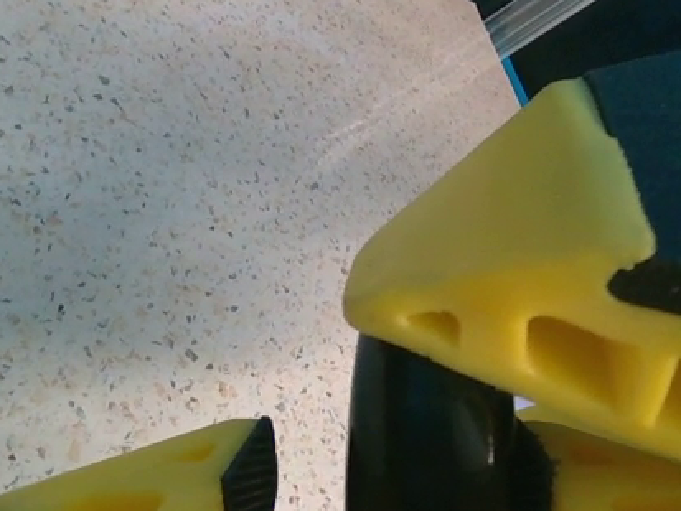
Out of the spot at <479, 318> and the spot at <325, 33>, which one is the farther away? Tell me briefly.
Looks like the spot at <325, 33>.
Relative to the spot at <632, 366>, how far back does the spot at <223, 229> sit in inches? Answer in a sentence.
The spot at <223, 229> is 8 inches farther back.
Report the depth value at the spot at <162, 83>. Give it in inches. Tell me briefly.
10 inches from the camera.
What depth would a depth sensor at the camera report for the spot at <140, 27> in inches? Tell me briefly.
Estimated at 10 inches.
Please compute the straight-line distance between the spot at <325, 33> and the spot at <201, 142>. Give it in inches. Tell me briefly.
Roughly 6 inches in a straight line.
please estimate depth for the spot at <201, 142>
Give it in inches. Answer in a sentence.
It's 10 inches away.
